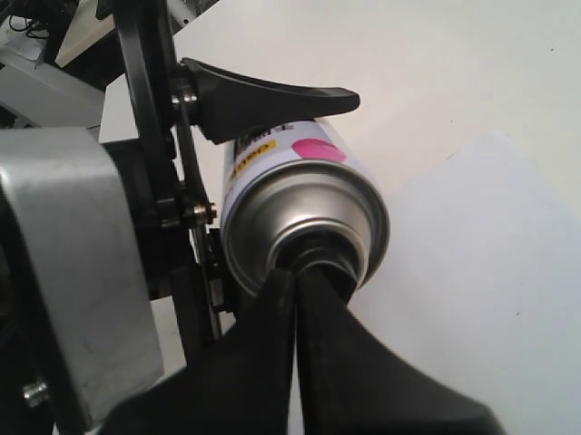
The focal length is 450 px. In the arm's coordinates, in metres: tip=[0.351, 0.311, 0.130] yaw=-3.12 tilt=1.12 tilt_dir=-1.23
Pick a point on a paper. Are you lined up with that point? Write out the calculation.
Paper: pixel (473, 296)
Where the gripper would land if lowered vertically: (449, 430)
Gap right in the image: about 0.026 m
Gap up in the image: about 0.065 m
Image right, in the arm's axes = (cos(yaw), sin(yaw)) = (cos(-3.12), sin(-3.12)) = (-1.000, -0.022)
Image up, in the arm's axes = (-sin(yaw), cos(yaw)) = (0.022, -1.000)
Move = gap right * image right + gap up * image up = 0.026 * (-1.000, -0.022) + 0.065 * (0.022, -1.000) = (-0.025, -0.066) m
Target = tip + move = (0.351, 0.311) + (-0.025, -0.066) = (0.326, 0.245) m
Length of the move = sqrt((-0.025)^2 + (-0.066)^2) = 0.071 m
Lined up (within 0.02 m)? 0.071 >= 0.02, so no
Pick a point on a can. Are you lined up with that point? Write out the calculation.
Can: pixel (303, 203)
Where the gripper would land if lowered vertically: (449, 430)
Gap right in the image: about 0.001 m
Gap up in the image: about 0.045 m
Image right, in the arm's axes = (cos(yaw), sin(yaw)) = (cos(-3.12), sin(-3.12)) = (-1.000, -0.022)
Image up, in the arm's axes = (-sin(yaw), cos(yaw)) = (0.022, -1.000)
Move = gap right * image right + gap up * image up = 0.001 * (-1.000, -0.022) + 0.045 * (0.022, -1.000) = (0.000, -0.045) m
Target = tip + move = (0.351, 0.311) + (0.000, -0.045) = (0.351, 0.266) m
Length of the move = sqrt(0.000^2 + (-0.045)^2) = 0.045 m
Lined up (within 0.02 m)? 0.045 >= 0.02, so no
